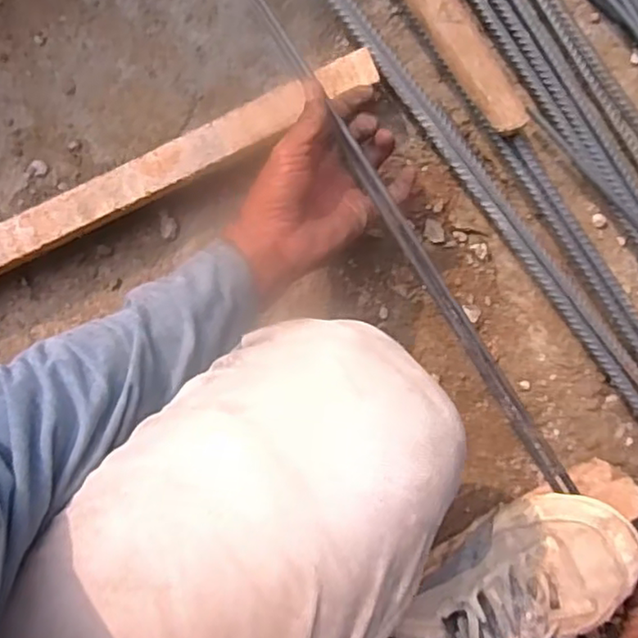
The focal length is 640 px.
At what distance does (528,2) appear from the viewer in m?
0.544

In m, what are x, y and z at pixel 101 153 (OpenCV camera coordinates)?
(-0.207, -0.157, 0.581)

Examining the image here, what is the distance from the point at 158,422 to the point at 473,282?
1.162 feet

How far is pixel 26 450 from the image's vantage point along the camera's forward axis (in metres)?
0.328

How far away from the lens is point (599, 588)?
1.582 ft

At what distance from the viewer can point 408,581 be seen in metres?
0.328

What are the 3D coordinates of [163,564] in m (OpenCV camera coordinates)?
(-0.070, 0.107, 0.297)

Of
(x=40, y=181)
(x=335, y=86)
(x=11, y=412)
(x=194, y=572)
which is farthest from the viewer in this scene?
(x=40, y=181)

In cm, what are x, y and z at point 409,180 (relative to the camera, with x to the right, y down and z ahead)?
(7.0, -11.1, 50.4)

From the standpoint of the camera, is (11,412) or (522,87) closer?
(11,412)

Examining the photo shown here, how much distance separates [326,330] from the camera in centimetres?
34.6

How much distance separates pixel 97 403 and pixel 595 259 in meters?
0.412

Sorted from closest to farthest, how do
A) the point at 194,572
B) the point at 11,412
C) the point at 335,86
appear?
the point at 194,572
the point at 11,412
the point at 335,86

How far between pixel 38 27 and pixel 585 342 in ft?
1.872

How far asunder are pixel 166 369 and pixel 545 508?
292 millimetres

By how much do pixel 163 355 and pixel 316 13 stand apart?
35.5 cm

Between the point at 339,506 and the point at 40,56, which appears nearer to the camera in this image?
the point at 339,506

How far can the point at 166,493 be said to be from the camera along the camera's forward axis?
0.306m

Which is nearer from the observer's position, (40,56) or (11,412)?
(11,412)

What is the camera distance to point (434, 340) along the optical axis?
605 mm

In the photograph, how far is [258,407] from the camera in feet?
1.029

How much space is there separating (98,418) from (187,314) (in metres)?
0.088

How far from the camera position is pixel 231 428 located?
1.018ft
